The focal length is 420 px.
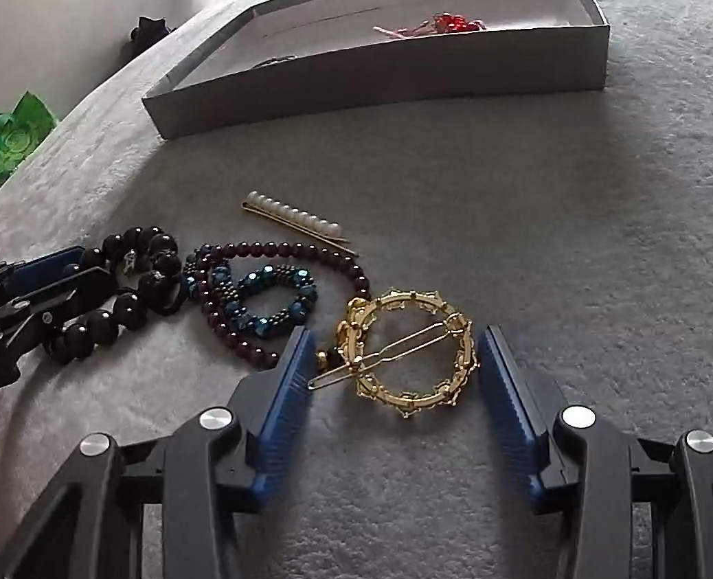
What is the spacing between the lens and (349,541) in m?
0.09

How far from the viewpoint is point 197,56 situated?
0.30 m

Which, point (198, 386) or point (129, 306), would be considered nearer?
point (198, 386)

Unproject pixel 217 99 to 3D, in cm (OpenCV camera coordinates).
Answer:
(-8.8, -11.3, 23.1)

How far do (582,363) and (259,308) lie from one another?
0.11m

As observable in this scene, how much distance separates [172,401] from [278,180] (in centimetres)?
11.5

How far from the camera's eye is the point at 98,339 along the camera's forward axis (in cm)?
14.9

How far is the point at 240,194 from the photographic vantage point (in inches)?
7.82

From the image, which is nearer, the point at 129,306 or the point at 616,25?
the point at 129,306

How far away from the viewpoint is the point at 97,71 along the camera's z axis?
1230 mm

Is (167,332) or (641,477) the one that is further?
(167,332)

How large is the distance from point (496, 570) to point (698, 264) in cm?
10.9

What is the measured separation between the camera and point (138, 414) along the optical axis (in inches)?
4.88

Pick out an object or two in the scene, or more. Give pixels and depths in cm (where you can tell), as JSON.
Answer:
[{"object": "purple bead strand", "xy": [285, 251]}, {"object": "faceted blue-green bead bracelet", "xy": [268, 298]}, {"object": "fuzzy grey blanket", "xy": [673, 233], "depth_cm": 11.3}, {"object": "gold ring-shaped hair clip", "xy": [415, 346]}]

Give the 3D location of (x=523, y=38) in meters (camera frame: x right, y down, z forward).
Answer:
(0.076, -0.114, 0.158)

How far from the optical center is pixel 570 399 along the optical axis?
0.10m

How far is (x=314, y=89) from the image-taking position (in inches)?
8.34

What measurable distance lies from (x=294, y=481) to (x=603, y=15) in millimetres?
232
